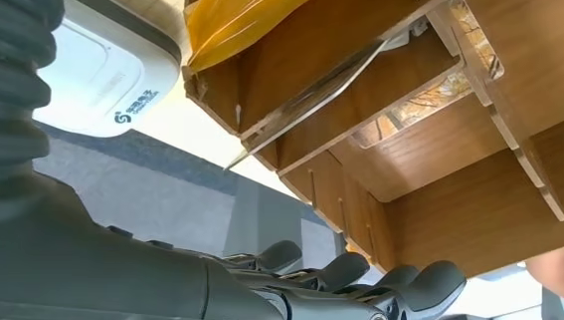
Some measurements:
Is the point at (273, 115) further back in the scene than the point at (150, 2)?

No.

Where along the depth axis is the point at (425, 78), counting from the camera, in m?

~0.165 metres.

Given 0.4 metres, is the point at (416, 245) nearer the camera than that?

Yes.

Is the point at (548, 146) in front of the point at (155, 166), as seen from the camera?

Yes.

Could you work out the distance between the point at (273, 115) and the point at (150, 2), in m?

~0.101 metres.

Determine whether the point at (367, 8) is located at a distance greater than 0.4 metres from the camera.

No.

